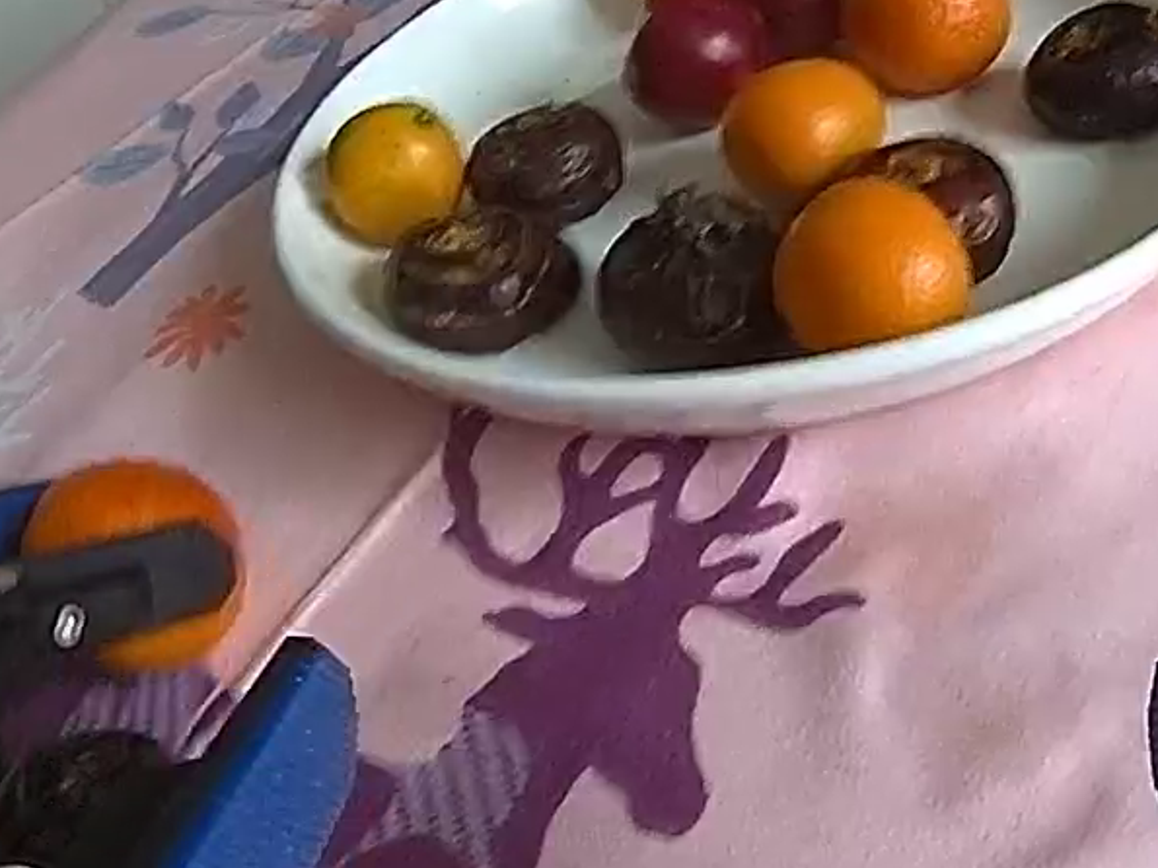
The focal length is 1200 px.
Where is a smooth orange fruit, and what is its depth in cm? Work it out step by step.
Position in the image: (798, 127)
Endpoints: (731, 170), (864, 76)
Span in the image = sqrt((864 - 731)^2 + (170 - 76)^2) = 163 px
Real span ≈ 3.8 cm
Depth = focal length * real span / span in the image = 1200 * 3.8 / 163 = 28.0 cm
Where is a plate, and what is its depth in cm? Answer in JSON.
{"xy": [538, 30], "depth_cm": 37.9}
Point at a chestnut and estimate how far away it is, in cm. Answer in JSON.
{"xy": [1121, 65], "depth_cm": 27.5}
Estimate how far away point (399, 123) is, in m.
0.28
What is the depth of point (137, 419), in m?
0.29
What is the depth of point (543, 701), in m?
0.20
